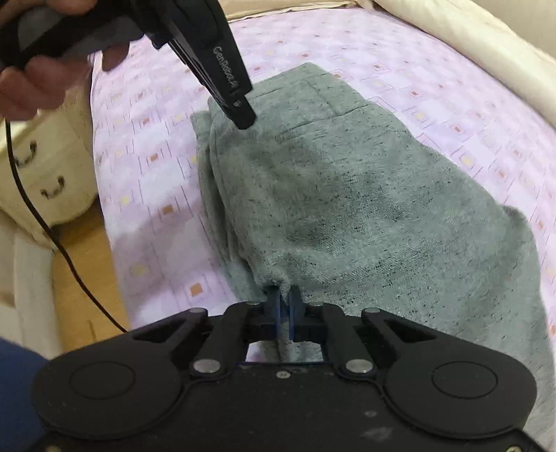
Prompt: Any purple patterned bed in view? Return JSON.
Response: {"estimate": true}

